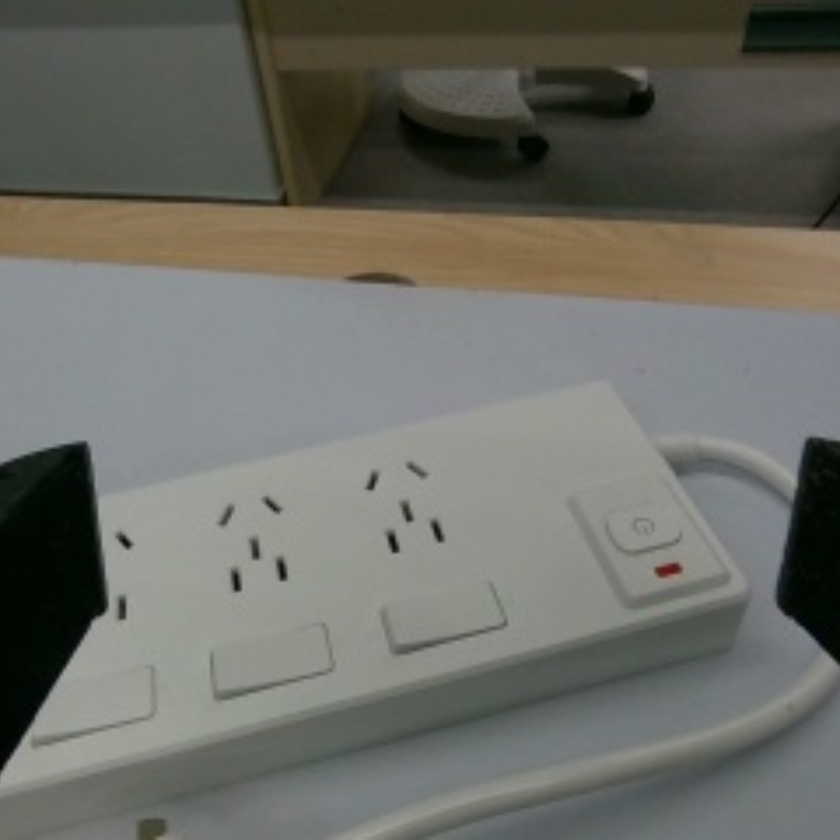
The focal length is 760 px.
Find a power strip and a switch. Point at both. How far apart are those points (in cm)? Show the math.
Power strip: at (383, 586), depth ≈ 19.9 cm
Switch: at (264, 663), depth ≈ 18.6 cm
Difference in the image plane ≈ 3.3 cm
Depth difference = 19.9 − 18.6 = 1.3 cm
Total distance = √(difference in the image plane² + depth difference²) = √(3.3² + 1.3²) = 3.5 cm
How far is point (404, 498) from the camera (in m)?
0.22
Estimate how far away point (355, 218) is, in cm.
42.5
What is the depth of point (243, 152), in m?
1.44
